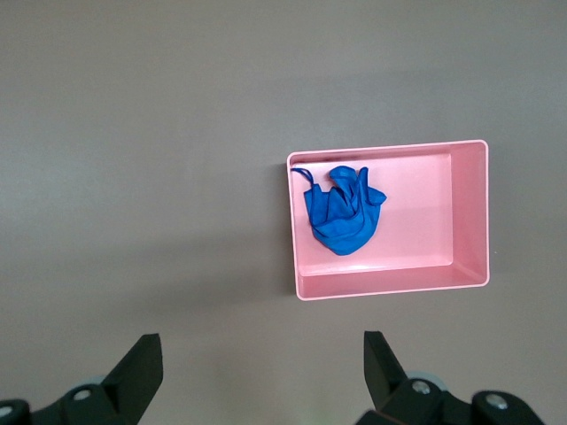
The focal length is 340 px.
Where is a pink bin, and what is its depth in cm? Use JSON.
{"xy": [428, 245], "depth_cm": 66.0}
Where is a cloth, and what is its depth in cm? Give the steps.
Position in the image: (343, 212)
Edges: (334, 168), (360, 247)
Size in the image = sqrt((360 - 334)^2 + (247 - 168)^2) = 83 px
Actual size: about 15.3 cm
Distance from the camera = focal length * actual size / size in the image = 340 * 15.3 / 83 = 62.7 cm
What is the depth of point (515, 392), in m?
0.697
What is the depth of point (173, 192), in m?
0.637
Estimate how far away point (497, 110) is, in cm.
63.0
